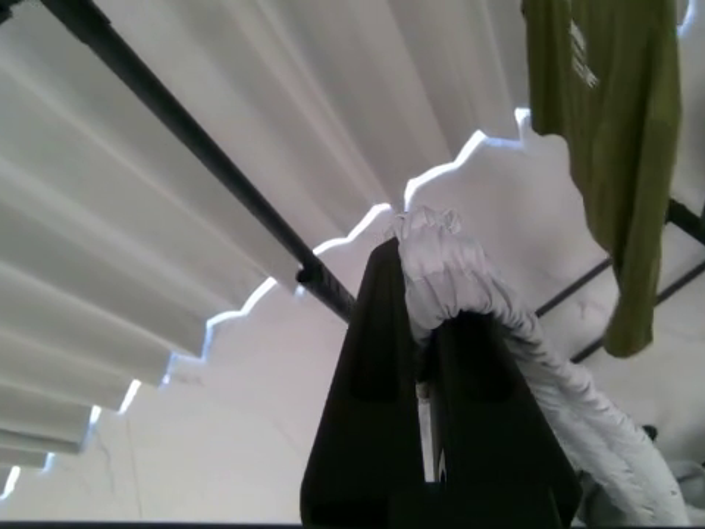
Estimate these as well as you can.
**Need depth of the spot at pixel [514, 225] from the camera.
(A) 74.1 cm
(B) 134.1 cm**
B

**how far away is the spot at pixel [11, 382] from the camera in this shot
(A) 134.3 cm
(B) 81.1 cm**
A

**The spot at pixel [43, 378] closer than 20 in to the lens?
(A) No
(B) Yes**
A

